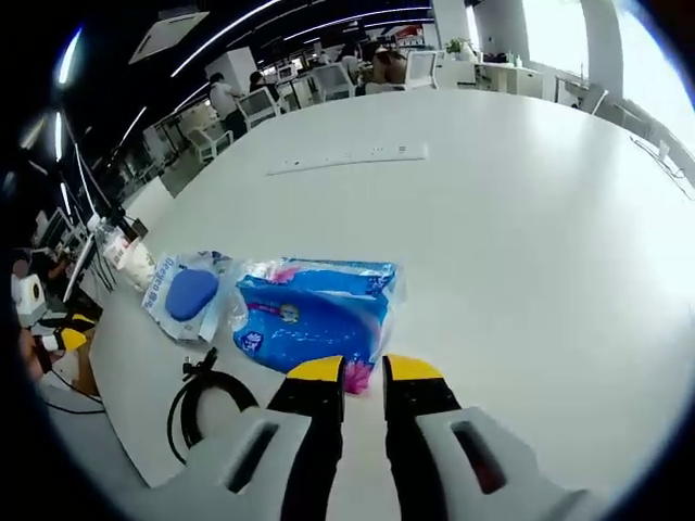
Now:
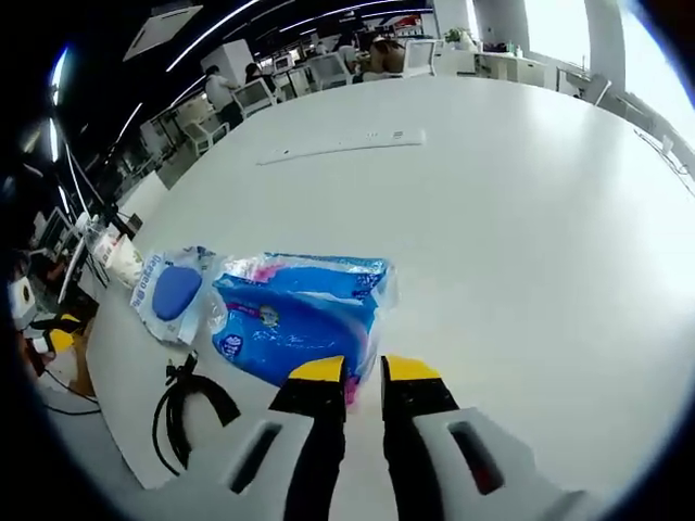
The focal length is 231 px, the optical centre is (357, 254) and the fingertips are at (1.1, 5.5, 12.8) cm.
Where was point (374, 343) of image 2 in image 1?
[386, 335]
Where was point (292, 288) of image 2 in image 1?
[312, 287]
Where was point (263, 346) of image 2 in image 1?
[283, 342]
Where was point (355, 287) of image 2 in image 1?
[367, 287]
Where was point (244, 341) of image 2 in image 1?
[265, 338]
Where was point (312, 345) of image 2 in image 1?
[331, 339]
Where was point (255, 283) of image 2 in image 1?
[277, 284]
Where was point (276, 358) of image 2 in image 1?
[296, 353]
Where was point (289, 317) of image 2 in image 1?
[309, 314]
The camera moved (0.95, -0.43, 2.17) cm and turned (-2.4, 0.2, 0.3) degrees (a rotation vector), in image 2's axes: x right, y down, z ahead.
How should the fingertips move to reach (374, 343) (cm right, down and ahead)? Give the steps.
Match in image 1: (386, 335)
Lens distortion: small
With the camera's turn undone = (386, 335) rotated by (2.4, -0.2, -0.3) degrees = (385, 324)
Shift in y = 324 - 343 = -19 px
Pixels from centre = 324 - 254 = 70 px
Depth = (focal length · move down - pixels from centre · move ahead) / shift = (231 · (-0.43) - 70 · 2.17) / (-19) = (-99.33 - 151.9) / (-19) = -251.23 / (-19) = 13.2 cm
Right of the camera ≈ 1.0 cm
Down from the camera ≈ 5.4 cm
Offset = (right, down, depth) - fingertips = (1.0, 5.4, 13.2) - (1.1, 5.5, 12.8) = (-0.1, -0.1, 0.4) cm
Would closing now pinch that exact spot? yes
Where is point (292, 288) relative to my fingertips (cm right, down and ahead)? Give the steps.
Match in image 1: (312, 287)
Lens distortion: small
With the camera's turn undone = (312, 287) rotated by (2.4, -0.2, -0.3) degrees = (312, 277)
Shift in x = 312 - 292 = 20 px
Pixels from centre = 312 - 357 = -45 px
Depth = (focal length · move right - pixels from centre · move ahead) / shift = (231 · 0.95 - (-45) · 2.17) / 20 = (219.45 - (-97.65)) / 20 = 317.1 / 20 = 15.9 cm
Right of the camera ≈ -4.6 cm
Down from the camera ≈ 2.4 cm
Offset = (right, down, depth) - fingertips = (-4.6, 2.4, 15.9) - (1.1, 5.5, 12.8) = (-5.7, -3.1, 3.1) cm
Would closing now pinch that exact spot? no
